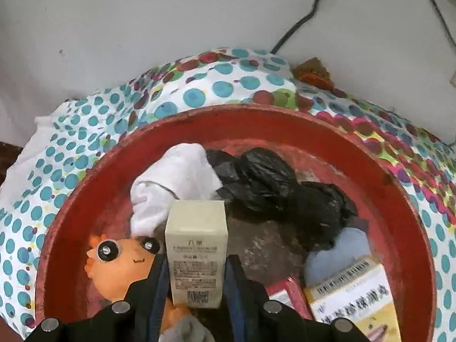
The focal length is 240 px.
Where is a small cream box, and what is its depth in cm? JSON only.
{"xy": [197, 248], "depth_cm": 12.2}
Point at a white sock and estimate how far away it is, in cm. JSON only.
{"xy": [171, 182], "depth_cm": 15.6}
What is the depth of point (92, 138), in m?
0.445
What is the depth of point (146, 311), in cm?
7.7
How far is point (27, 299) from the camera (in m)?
0.279
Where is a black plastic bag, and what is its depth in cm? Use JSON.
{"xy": [280, 190], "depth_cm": 18.0}
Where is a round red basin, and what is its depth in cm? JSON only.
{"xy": [334, 135], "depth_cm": 20.4}
